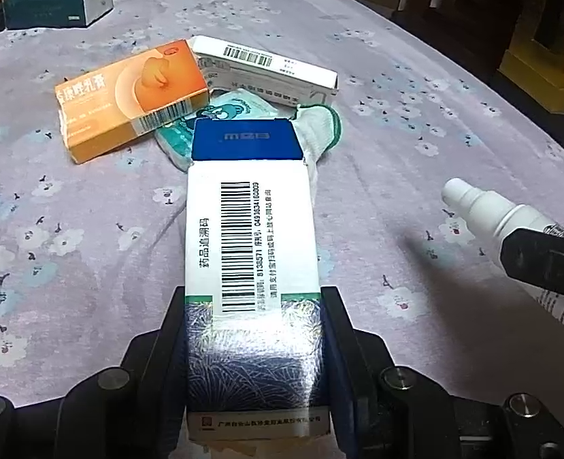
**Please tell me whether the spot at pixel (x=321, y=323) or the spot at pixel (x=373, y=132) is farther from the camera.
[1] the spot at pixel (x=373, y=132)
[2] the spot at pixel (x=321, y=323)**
[1] the spot at pixel (x=373, y=132)

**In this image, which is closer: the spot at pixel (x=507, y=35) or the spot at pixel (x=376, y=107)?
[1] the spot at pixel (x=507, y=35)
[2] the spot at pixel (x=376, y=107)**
[2] the spot at pixel (x=376, y=107)

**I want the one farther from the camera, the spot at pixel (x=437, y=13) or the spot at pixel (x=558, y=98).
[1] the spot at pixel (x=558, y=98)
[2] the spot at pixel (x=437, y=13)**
[2] the spot at pixel (x=437, y=13)

